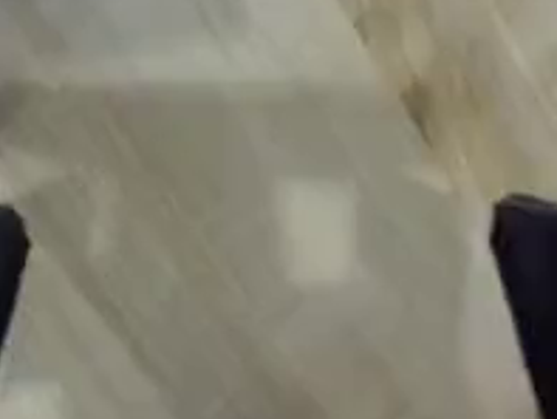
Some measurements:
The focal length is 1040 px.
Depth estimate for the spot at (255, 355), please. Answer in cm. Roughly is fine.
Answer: 39
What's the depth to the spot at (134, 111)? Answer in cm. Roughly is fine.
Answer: 37
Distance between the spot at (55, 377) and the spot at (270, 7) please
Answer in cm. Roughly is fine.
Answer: 16
